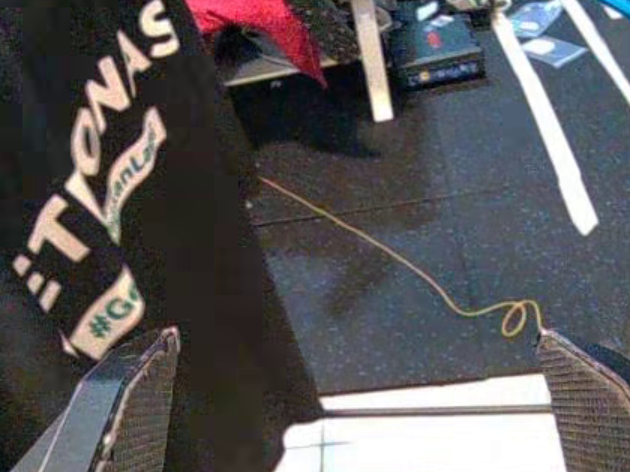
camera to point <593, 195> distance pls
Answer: 121.8 cm
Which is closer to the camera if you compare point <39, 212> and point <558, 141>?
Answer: point <39, 212>
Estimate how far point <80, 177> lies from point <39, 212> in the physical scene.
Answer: 4.5 cm
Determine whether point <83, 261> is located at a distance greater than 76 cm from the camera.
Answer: no
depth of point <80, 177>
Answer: 37.7 cm
